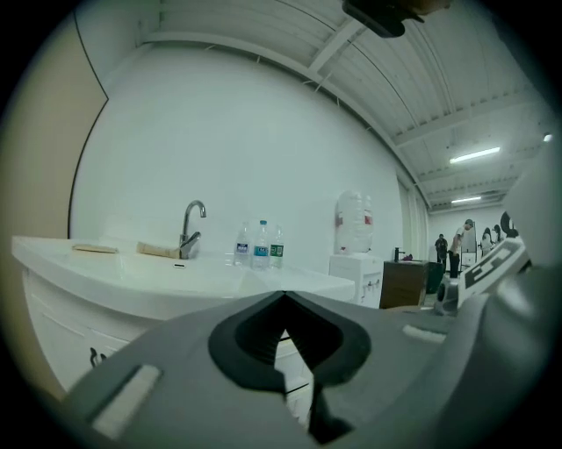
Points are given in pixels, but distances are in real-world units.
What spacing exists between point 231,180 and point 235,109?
542 millimetres

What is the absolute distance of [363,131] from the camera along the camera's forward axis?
4.701ft

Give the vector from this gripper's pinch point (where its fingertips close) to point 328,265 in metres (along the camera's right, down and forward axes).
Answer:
(0.337, 0.244, 0.815)

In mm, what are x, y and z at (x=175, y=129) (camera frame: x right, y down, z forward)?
(-606, -546, 530)

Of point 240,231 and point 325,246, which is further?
point 325,246

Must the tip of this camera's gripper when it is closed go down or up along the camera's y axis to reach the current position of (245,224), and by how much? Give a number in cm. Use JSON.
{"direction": "up", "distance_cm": 5.9}

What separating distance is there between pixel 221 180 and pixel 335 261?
2.926 ft

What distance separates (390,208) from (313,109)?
1.578 metres

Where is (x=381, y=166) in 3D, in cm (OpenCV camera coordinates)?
(142.0, -84.5, 154.1)

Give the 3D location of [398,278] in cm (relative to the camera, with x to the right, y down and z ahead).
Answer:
(128.5, 59.3, 113.0)

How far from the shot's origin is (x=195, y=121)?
1.906 ft

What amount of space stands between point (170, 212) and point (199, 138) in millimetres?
442

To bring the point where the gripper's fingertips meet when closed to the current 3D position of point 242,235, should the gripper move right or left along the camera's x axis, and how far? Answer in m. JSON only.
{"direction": "left", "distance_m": 0.205}

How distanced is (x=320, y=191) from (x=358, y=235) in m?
0.412

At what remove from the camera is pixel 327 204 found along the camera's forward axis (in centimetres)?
95.9

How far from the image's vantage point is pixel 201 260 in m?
0.567

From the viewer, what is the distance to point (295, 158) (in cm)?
86.6

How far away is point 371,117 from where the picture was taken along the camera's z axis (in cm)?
128.4

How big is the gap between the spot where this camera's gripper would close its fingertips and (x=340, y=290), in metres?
0.255

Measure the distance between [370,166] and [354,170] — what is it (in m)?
0.424

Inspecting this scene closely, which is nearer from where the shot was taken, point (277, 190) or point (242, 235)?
point (242, 235)

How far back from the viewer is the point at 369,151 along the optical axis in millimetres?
1411

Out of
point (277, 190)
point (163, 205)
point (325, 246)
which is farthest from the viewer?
point (325, 246)

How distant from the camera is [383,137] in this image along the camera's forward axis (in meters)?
1.520

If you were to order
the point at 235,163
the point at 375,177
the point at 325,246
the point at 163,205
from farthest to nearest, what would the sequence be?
the point at 375,177, the point at 325,246, the point at 235,163, the point at 163,205

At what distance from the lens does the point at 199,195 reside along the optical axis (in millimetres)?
591
